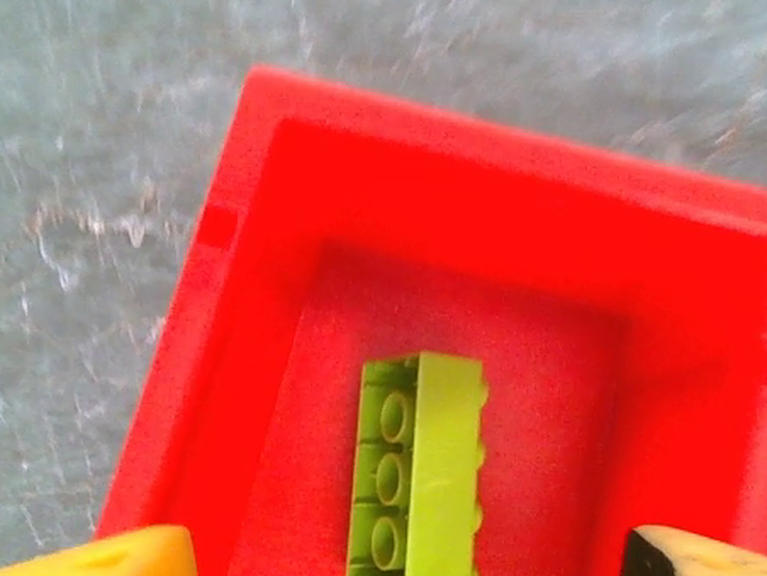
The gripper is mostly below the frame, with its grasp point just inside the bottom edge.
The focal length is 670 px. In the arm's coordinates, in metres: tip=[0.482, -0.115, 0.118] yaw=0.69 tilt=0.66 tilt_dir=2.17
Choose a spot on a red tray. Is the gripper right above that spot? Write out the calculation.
Red tray: pixel (689, 362)
Going straight down, the gripper lands at: (384, 516)
Error right in the picture ≈ 0.073 m
Error up in the picture ≈ 0.036 m
Picture right, in the arm's axes = (cos(yaw), sin(yaw)) = (cos(0.69), sin(0.69)) = (0.771, 0.637)
Picture up, in the arm's axes = (-sin(yaw), cos(yaw)) = (-0.637, 0.771)
Move = error right * picture right + error up * picture up = 0.073 * (0.771, 0.637) + 0.036 * (-0.637, 0.771) = (0.033, 0.074) m
Target = tip + move = (0.482, -0.115) + (0.033, 0.074) = (0.515, -0.041) m
Distance to move = sqrt(0.033^2 + 0.074^2) = 0.081 m
Lined up (within 0.02 m)? 0.081 >= 0.02, so no
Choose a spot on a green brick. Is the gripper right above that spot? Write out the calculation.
Green brick: pixel (418, 515)
Going straight down, the gripper lands at: (384, 516)
Error right in the picture ≈ 0.008 m
Error up in the picture ≈ 0.000 m
Picture right, in the arm's axes = (cos(yaw), sin(yaw)) = (cos(0.69), sin(0.69)) = (0.771, 0.637)
Picture up, in the arm's axes = (-sin(yaw), cos(yaw)) = (-0.637, 0.771)
Move = error right * picture right + error up * picture up = 0.008 * (0.771, 0.637) + 0.000 * (-0.637, 0.771) = (0.006, 0.005) m
Target = tip + move = (0.482, -0.115) + (0.006, 0.005) = (0.488, -0.110) m
Distance to move = sqrt(0.006^2 + 0.005^2) = 0.008 m
Lined up (within 0.02 m)? 0.008 < 0.02, so yes
